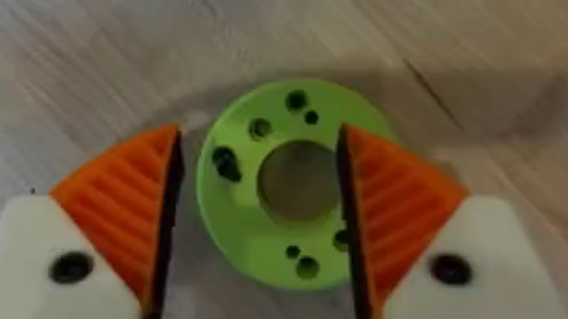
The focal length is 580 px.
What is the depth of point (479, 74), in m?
0.255
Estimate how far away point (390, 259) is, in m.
0.155
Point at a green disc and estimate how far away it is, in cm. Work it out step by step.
Pixel: (284, 204)
Endpoints: (254, 278), (318, 81)
Span in pixels = √((318 − 254)² + (278 − 81)²) = 207 px
Real span ≈ 8.6 cm
Depth = focal length × real span / span in pixels = 580 × 8.6 / 207 = 24.1 cm
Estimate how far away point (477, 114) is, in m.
0.255
